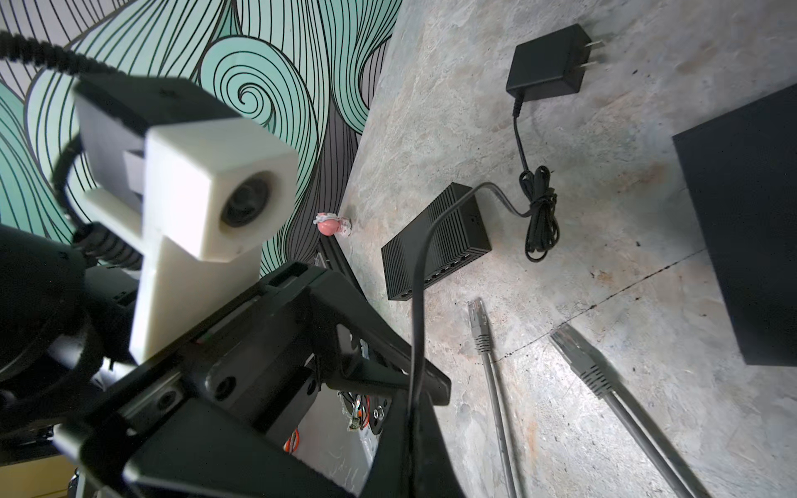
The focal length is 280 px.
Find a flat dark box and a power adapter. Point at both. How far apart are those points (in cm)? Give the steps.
Flat dark box: at (742, 224), depth ≈ 12.2 cm
Power adapter: at (545, 64), depth ≈ 20.8 cm
Difference in the image plane ≈ 12.5 cm
Depth difference = 20.8 − 12.2 = 8.6 cm
Total distance = √(difference in the image plane² + depth difference²) = √(12.5² + 8.6²) = 15.2 cm
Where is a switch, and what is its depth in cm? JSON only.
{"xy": [401, 258], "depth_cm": 32.7}
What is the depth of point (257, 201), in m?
0.086
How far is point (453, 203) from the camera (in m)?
0.262
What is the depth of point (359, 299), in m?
0.141
